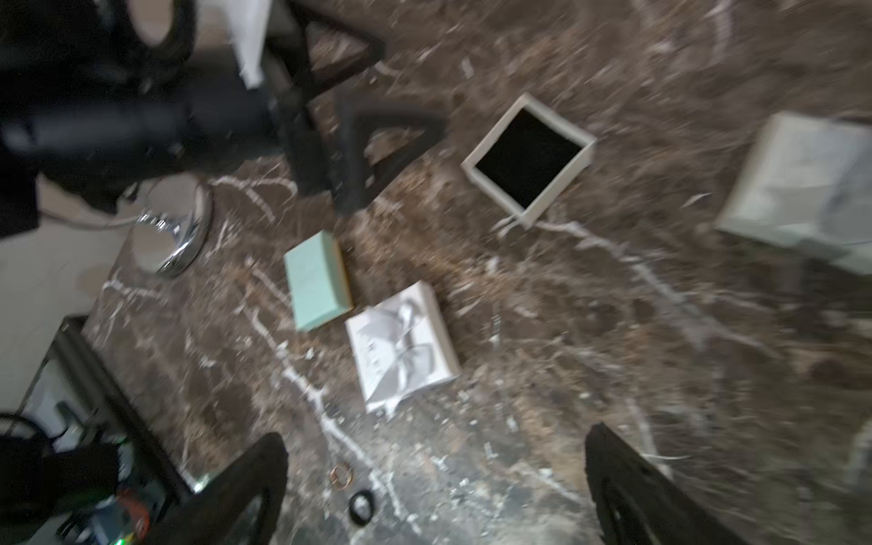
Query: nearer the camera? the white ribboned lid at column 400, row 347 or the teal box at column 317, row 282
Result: The white ribboned lid
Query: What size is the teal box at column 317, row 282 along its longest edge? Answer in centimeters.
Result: 8.3 cm
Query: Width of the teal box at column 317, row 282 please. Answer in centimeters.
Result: 5.8 cm
